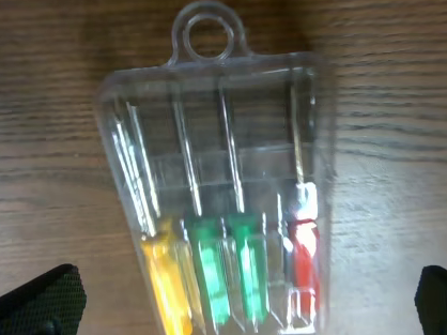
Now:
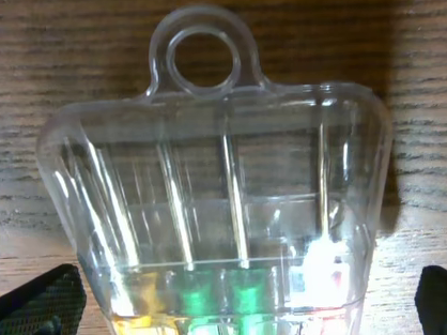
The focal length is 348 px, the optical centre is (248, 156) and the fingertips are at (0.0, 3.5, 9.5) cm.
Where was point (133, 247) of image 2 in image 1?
[154, 191]
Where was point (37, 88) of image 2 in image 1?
[87, 65]
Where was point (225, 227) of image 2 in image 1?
[224, 173]
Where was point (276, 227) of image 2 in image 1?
[262, 173]
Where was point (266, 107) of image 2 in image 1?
[253, 75]
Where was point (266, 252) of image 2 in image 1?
[256, 195]
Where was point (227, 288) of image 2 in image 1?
[226, 223]
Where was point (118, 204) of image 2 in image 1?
[144, 153]
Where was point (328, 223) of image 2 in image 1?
[302, 169]
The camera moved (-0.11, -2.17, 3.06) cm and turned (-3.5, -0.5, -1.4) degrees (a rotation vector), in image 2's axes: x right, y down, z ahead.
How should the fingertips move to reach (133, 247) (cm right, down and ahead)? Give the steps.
Match in image 1: (154, 191)
Lens distortion: small
With the camera's turn undone = (154, 191) rotated by (3.5, 0.5, 1.4) degrees = (157, 167)
Disparity in y = 167 - 247 = -80 px
Pixels from centre = 167 - 156 = 11 px
Depth = (focal length · move down - pixels from centre · move ahead) / disparity = (348 · (-2.17) - 11 · 3.06) / (-80) = (-755.16 - 33.66) / (-80) = -788.82 / (-80) = 9.9 cm
Right of the camera = (x - centre x) · depth / focal length = (133 - 248) · 9.9 / 348 = -3.3 cm
Down from the camera = (y - centre y) · depth / focal length = (247 - 156) · 9.9 / 348 = 2.6 cm
From the fingertips = (right, down, depth) - fingertips = (-3.3, 2.6, 9.9) - (0.0, 3.5, 9.5) = (-3.3, -0.9, 0.4) cm
Between the fingers? maybe
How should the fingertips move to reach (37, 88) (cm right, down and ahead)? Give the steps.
Match in image 1: (87, 65)
Lens distortion: small
With the camera's turn undone = (87, 65) rotated by (3.5, 0.5, 1.4) degrees = (90, 38)
Disparity in x = 90 - 37 = 53 px
Pixels from centre = 90 - 248 = -158 px
Depth = (focal length · move right - pixels from centre · move ahead) / disparity = (348 · (-0.11) - (-158) · 3.06) / 53 = (-38.28 - (-483.48)) / 53 = 445.2 / 53 = 8.4 cm
Right of the camera = (x - centre x) · depth / focal length = (37 - 248) · 8.4 / 348 = -5.1 cm
Down from the camera = (y - centre y) · depth / focal length = (88 - 156) · 8.4 / 348 = -1.6 cm
From the fingertips = (right, down, depth) - fingertips = (-5.1, -1.6, 8.4) - (0.0, 3.5, 9.5) = (-5.1, -5.1, -1.1) cm
Between the fingers? no
